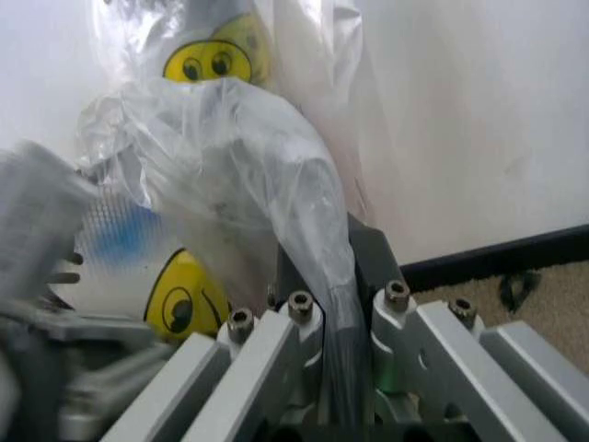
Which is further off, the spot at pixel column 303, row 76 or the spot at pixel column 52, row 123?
That's the spot at pixel column 52, row 123.

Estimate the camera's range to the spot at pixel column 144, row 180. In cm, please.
That's 14.1 centimetres.

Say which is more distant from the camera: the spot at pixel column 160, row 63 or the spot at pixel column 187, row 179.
The spot at pixel column 160, row 63, I'd say.

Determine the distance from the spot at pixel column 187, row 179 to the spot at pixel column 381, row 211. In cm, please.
It's about 39.1 centimetres.

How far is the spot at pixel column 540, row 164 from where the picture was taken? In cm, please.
About 41.7 centimetres.

